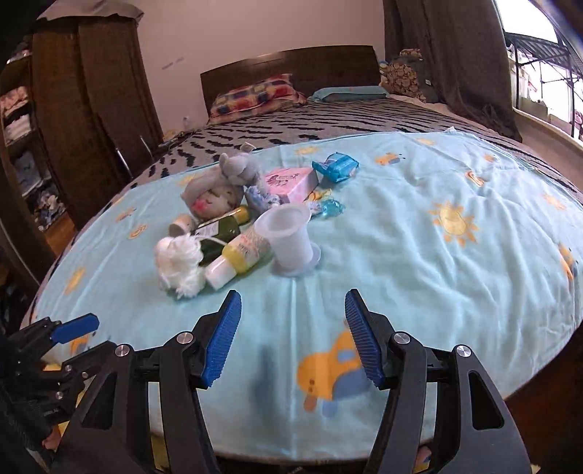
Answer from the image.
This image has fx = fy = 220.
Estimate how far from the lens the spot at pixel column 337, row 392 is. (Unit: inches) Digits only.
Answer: 4.3
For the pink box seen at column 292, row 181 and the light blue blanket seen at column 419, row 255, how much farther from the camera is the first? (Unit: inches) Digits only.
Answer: 4.7
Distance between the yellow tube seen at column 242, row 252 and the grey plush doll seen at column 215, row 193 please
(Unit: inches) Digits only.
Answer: 4.1
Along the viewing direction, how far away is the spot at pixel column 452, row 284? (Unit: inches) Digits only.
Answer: 5.3
